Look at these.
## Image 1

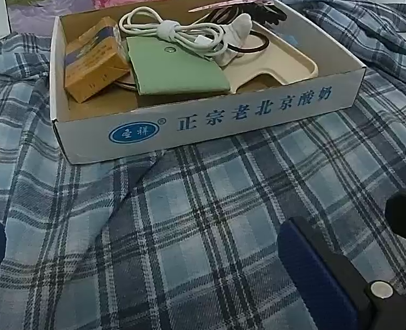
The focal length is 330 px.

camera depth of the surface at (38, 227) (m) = 0.166
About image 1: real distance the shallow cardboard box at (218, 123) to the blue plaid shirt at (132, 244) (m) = 0.096
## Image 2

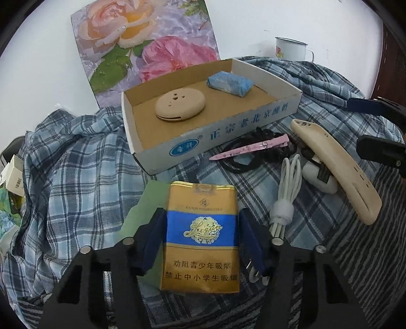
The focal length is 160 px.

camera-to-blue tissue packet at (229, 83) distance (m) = 0.230
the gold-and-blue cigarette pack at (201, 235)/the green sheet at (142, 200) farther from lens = green sheet
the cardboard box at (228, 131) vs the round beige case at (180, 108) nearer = cardboard box
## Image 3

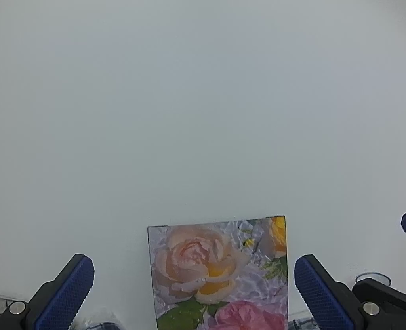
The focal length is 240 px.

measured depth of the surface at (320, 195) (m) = 0.543
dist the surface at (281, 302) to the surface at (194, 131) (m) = 0.420
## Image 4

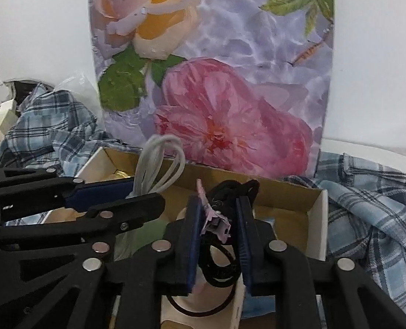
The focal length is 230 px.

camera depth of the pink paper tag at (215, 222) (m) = 0.114
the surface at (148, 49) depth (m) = 0.218
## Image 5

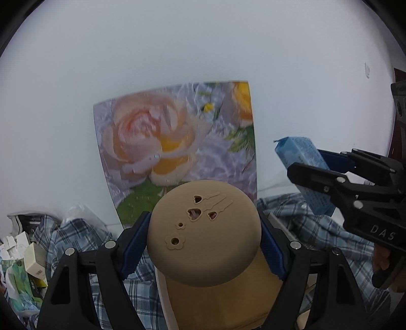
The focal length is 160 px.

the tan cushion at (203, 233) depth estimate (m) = 0.088
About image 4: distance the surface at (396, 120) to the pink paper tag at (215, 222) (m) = 0.254
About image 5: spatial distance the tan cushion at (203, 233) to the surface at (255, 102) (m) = 0.312
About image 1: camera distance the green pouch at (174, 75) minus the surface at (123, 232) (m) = 0.062
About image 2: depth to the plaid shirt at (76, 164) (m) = 0.175
